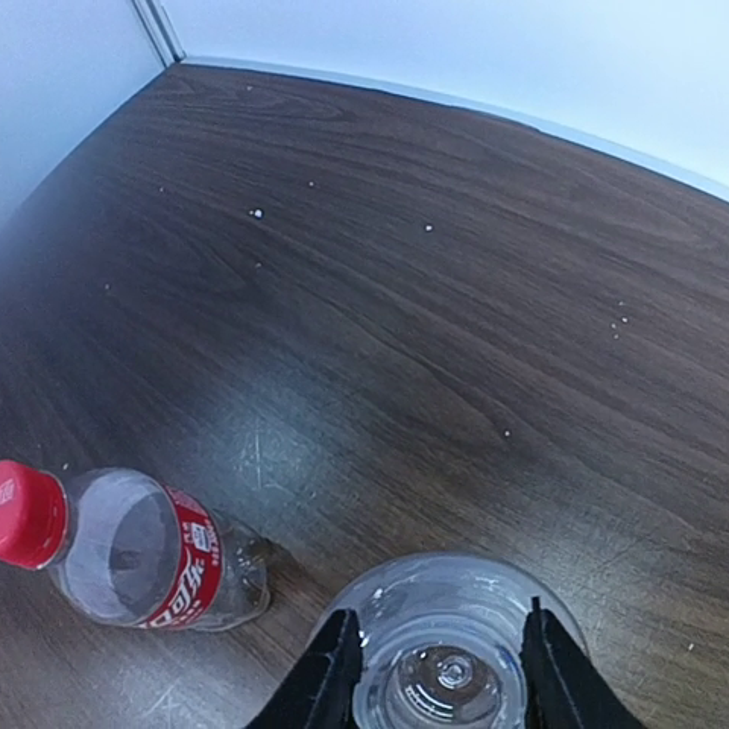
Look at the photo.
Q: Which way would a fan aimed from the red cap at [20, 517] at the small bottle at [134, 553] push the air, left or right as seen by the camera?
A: right
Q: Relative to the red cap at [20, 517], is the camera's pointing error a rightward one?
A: yes
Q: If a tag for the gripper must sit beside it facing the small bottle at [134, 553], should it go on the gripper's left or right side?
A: left
